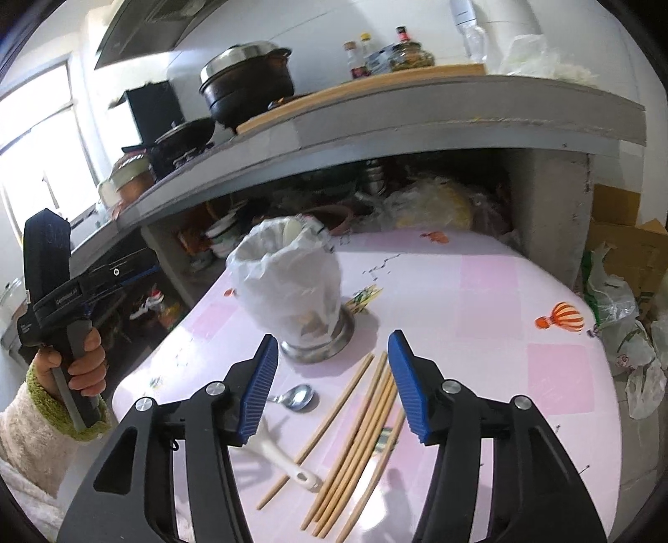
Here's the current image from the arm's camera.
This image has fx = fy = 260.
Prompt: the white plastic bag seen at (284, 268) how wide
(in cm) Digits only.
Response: 12.1

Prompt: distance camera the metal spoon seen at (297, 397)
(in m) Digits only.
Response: 0.290

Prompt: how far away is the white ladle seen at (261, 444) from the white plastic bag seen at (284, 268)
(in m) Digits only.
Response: 0.210

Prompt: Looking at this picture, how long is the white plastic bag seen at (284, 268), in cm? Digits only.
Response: 17.3

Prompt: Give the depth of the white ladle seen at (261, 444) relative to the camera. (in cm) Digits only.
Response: 25.0

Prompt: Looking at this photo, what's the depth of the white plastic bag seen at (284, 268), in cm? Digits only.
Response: 25.1

